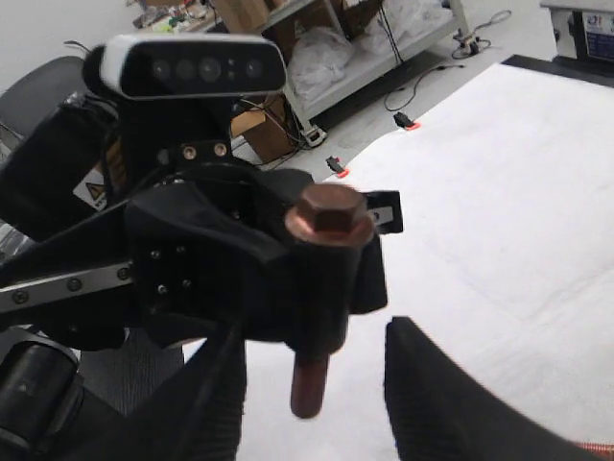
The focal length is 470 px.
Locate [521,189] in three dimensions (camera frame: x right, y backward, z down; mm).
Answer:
(227, -512, -23)

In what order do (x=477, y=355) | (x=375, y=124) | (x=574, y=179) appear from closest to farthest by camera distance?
(x=477, y=355), (x=574, y=179), (x=375, y=124)

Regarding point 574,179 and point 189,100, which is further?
point 574,179

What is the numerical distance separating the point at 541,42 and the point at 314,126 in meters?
1.179

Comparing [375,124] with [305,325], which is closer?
[305,325]

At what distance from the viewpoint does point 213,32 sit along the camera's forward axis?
280.0 cm

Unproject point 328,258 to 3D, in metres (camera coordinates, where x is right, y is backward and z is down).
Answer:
(0.004, -0.108, 0.011)

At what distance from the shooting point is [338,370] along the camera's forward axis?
449 mm

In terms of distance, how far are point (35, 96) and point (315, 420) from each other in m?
2.295

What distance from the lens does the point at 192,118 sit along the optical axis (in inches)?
7.12

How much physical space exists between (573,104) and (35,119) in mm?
2225

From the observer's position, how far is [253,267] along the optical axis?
4.67 inches

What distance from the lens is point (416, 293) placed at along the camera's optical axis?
0.475 metres

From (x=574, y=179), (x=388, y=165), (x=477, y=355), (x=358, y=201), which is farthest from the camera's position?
(x=388, y=165)

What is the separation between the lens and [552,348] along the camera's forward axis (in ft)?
1.215

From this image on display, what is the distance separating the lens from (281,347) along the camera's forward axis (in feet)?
1.663

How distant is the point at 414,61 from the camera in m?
2.773

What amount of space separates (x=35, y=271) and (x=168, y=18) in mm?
3415

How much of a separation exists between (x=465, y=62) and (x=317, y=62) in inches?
30.84

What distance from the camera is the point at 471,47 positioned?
2543mm

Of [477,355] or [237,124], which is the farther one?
[237,124]

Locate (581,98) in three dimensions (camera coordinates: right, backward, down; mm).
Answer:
(330, -579, -138)

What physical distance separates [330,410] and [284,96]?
2303 mm
